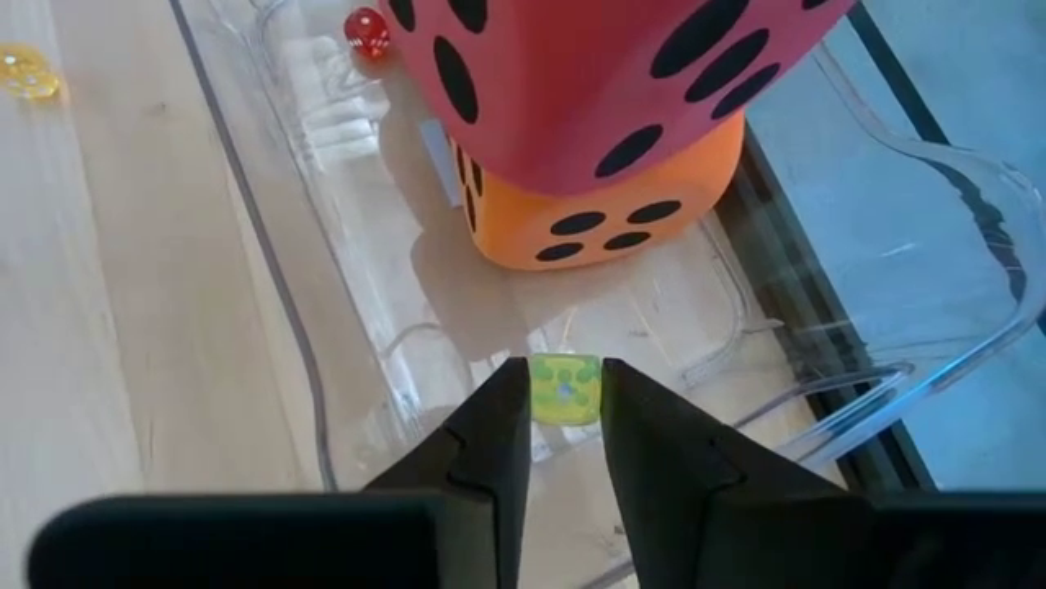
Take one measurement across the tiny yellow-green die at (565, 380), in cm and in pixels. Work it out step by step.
Actual size ≈ 1.5 cm
Edges: (565, 354), (565, 426)
Apparent size = 426 − 354 = 72 px
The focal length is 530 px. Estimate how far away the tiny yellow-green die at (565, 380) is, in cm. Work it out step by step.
Distance = focal length × actual size ÷ apparent size = 530 × 1.5 ÷ 72 = 11.0 cm
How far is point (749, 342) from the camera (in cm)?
21.9
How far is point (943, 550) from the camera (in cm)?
3.6
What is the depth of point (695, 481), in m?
0.06
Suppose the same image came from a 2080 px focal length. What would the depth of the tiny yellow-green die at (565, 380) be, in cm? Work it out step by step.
Distance = focal length × actual size ÷ apparent size = 2080 × 1.5 ÷ 72 = 43.3 cm
